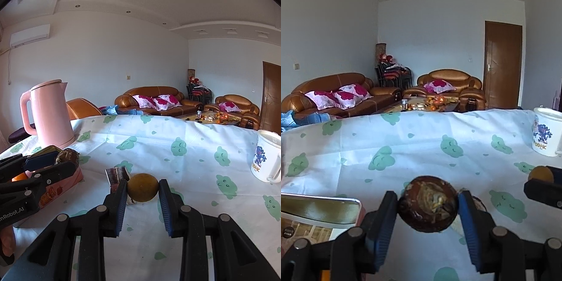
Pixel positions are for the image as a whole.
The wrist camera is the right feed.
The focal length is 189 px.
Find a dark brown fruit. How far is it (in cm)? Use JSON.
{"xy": [427, 204], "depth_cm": 11.0}
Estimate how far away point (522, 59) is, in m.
3.57
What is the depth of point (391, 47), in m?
4.07
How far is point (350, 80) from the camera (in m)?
3.01
